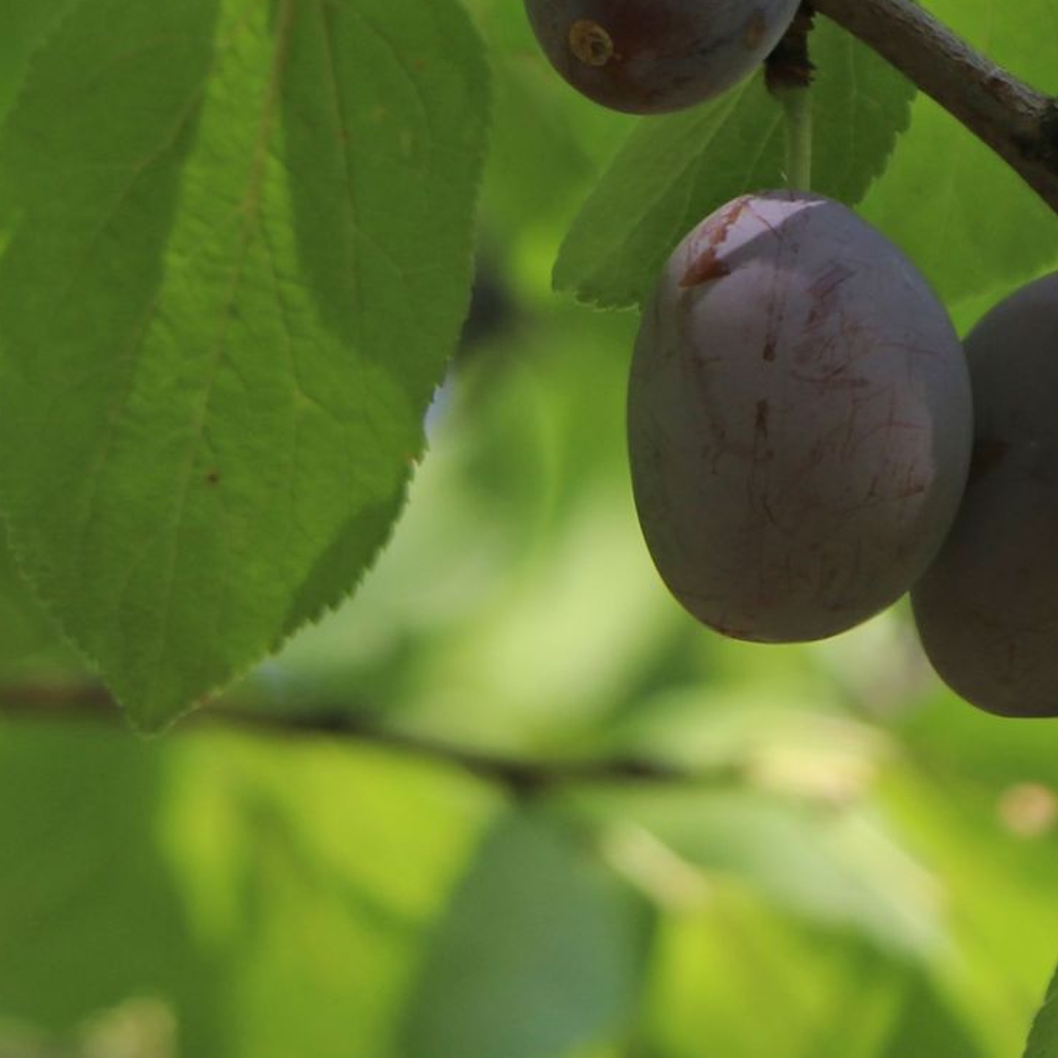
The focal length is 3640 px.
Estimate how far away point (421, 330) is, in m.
0.34
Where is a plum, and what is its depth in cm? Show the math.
Position in the image: (794, 421)
Edge pixels: (794, 192), (794, 637)
Apparent size = 637 - 192 = 445 px
Real size ~ 3.6 cm
Distance = focal length * real size / apparent size = 3640 * 3.6 / 445 = 29.4 cm
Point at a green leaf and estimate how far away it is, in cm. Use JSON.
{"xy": [228, 265], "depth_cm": 35.0}
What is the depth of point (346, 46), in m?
0.35
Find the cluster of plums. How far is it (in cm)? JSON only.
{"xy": [854, 349], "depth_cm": 29.6}
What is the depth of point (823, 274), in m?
0.30
